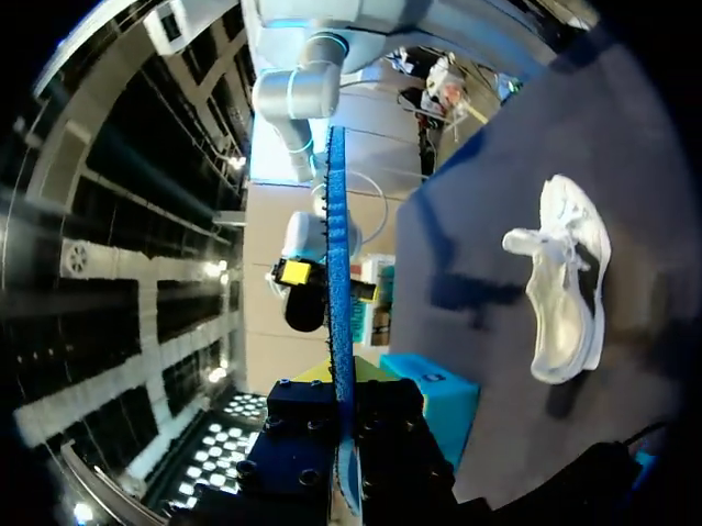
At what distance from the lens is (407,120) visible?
241.4cm

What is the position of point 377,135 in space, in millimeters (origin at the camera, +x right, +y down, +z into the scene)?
(303, -1452, 2355)

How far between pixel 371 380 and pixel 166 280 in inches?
213.17

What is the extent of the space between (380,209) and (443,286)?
5.853 feet

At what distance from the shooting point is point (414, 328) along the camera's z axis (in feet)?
2.648

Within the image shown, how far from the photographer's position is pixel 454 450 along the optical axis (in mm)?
372

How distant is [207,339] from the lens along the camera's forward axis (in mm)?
5367

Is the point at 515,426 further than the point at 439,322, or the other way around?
the point at 439,322

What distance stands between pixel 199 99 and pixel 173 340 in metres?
5.464

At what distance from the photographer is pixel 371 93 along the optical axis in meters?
2.333

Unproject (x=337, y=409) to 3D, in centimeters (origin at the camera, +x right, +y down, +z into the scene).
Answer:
(-0.5, 5.4, 7.4)

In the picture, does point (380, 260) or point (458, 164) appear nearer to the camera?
point (458, 164)

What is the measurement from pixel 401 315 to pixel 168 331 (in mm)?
5307

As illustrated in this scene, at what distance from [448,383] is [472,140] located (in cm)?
62.6

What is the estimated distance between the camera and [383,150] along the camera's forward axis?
2378 millimetres

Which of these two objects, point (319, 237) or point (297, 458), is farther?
point (319, 237)

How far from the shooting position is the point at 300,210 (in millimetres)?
2208

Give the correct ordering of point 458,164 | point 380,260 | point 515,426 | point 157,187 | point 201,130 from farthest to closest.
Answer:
point 201,130
point 157,187
point 380,260
point 458,164
point 515,426

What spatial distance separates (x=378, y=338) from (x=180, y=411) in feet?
19.283

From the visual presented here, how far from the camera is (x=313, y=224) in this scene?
50.7 centimetres

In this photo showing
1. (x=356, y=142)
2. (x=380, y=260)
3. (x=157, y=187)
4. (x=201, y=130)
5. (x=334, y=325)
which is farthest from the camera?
(x=201, y=130)

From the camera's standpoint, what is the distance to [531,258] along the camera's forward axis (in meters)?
0.328

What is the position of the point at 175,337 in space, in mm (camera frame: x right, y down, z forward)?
(-4075, 1710, 4048)
